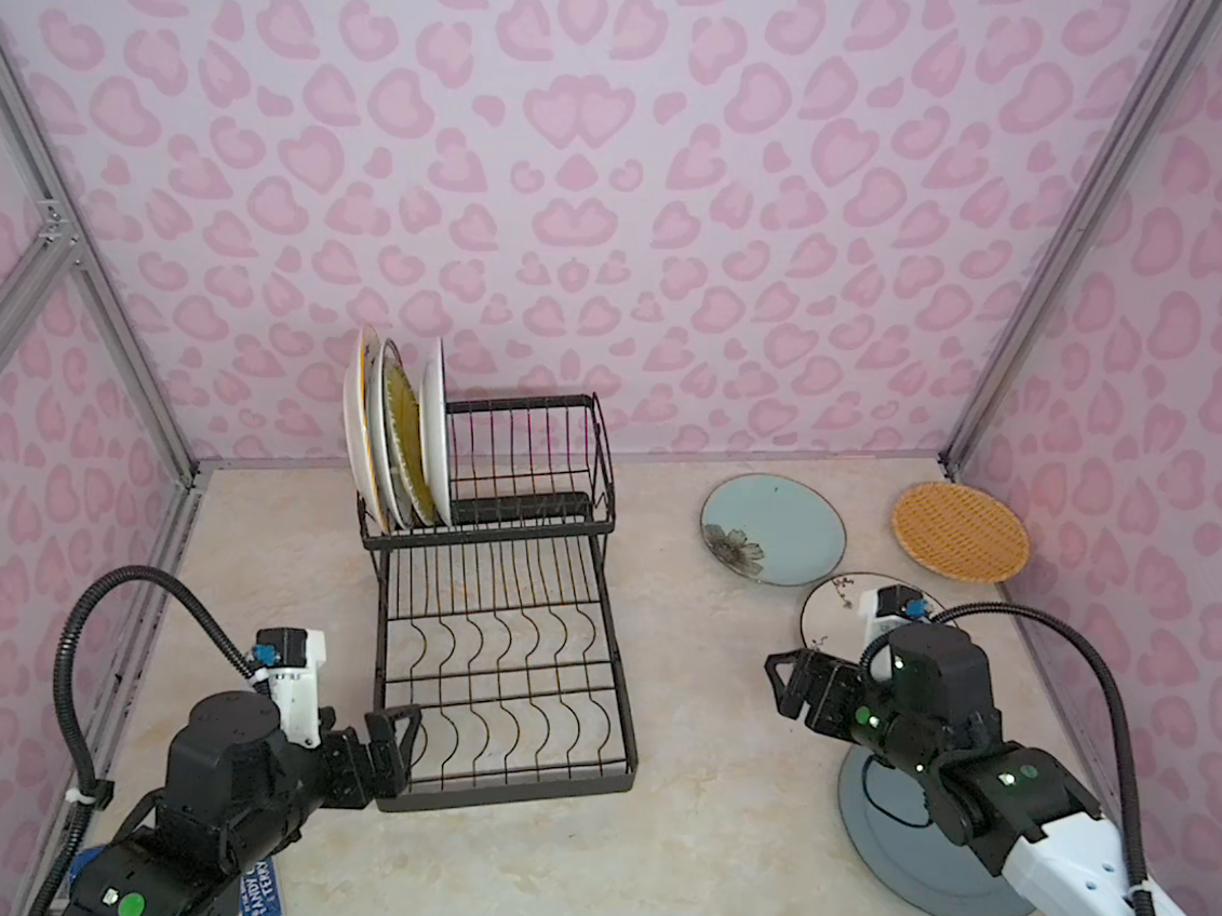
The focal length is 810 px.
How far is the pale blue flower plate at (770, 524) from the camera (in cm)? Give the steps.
Opposite edges: (698, 506), (841, 542)
Actual size ≈ 20.1 cm
Apparent size = √((841 − 698)² + (542 − 506)²) = 147 px
Depth = focal length × actual size ÷ apparent size = 810 × 20.1 ÷ 147 = 110.8 cm
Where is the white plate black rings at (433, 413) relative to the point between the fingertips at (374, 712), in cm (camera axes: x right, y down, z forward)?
4.5, -27.5, 6.5
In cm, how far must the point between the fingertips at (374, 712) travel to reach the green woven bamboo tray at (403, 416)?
27.8
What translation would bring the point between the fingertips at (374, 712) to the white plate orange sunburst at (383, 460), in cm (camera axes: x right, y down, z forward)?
0.0, -22.7, 4.2
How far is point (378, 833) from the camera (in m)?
0.877
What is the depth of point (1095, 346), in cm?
97.6
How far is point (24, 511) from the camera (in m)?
0.905
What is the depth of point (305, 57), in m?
0.842
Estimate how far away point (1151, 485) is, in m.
0.899
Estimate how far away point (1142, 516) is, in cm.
91.2
